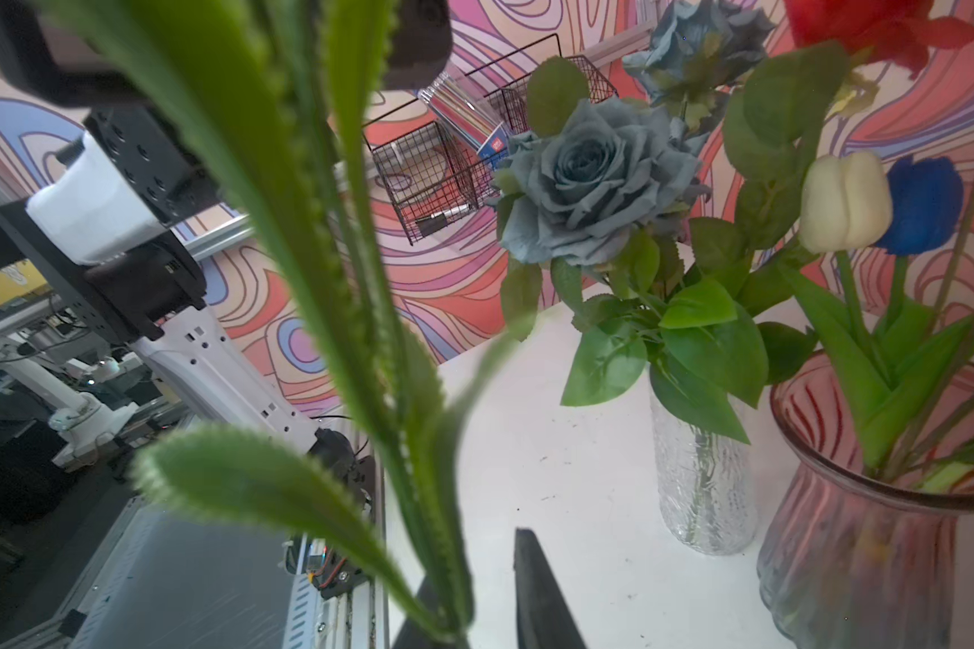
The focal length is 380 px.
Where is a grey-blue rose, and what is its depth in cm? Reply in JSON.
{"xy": [605, 178], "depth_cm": 18.9}
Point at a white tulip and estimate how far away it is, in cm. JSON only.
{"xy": [844, 190], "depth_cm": 17.8}
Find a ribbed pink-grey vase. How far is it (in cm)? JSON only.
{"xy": [855, 563], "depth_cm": 22.6}
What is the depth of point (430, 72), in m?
0.106
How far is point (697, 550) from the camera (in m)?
0.367
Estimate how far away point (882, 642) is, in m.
0.243
